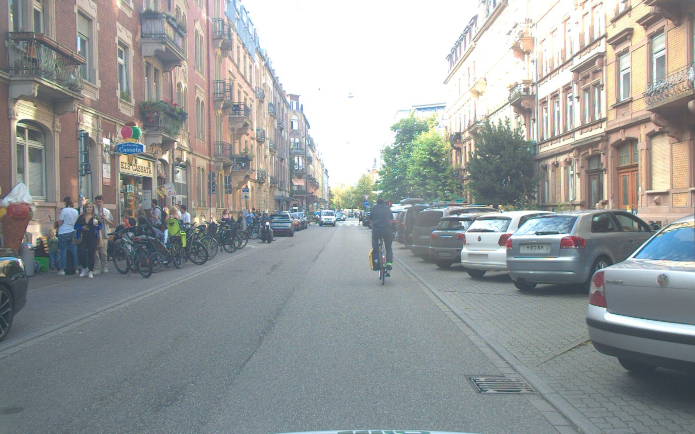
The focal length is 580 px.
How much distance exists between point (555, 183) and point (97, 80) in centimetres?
2500

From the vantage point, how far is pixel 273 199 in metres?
64.3

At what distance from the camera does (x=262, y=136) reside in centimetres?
5537

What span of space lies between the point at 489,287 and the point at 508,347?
5105mm

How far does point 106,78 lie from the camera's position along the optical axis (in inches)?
773

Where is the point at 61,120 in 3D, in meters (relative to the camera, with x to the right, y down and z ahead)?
(-8.18, -2.47, 16.38)

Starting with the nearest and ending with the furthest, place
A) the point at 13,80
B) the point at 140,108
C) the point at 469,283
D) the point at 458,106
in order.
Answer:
the point at 469,283 < the point at 13,80 < the point at 140,108 < the point at 458,106

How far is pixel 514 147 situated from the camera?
3495 centimetres

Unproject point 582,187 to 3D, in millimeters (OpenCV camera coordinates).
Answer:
(11636, -1246, 29660)

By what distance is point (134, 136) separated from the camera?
787 inches

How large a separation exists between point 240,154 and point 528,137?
69.8ft

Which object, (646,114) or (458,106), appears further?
(458,106)

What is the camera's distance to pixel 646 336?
179 inches

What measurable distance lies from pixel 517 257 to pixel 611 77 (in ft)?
63.3

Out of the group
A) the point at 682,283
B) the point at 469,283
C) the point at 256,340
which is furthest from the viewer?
the point at 469,283

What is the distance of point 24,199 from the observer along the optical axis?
12.8 metres

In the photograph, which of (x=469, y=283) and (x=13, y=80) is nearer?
(x=469, y=283)

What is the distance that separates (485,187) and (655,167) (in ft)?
42.3

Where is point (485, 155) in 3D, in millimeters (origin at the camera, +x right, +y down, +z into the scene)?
(8115, -3390, 35773)

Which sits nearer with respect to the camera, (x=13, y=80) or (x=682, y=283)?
(x=682, y=283)

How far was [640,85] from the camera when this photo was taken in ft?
77.9

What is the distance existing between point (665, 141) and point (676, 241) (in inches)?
770

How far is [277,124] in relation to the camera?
6857cm
